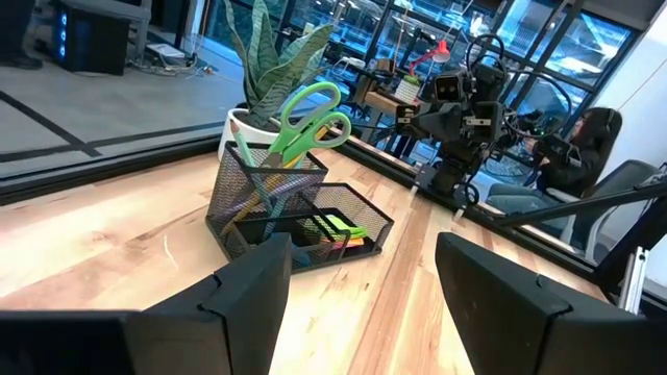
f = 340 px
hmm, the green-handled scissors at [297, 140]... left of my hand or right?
left
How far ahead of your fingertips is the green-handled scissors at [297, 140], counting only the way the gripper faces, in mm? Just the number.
282
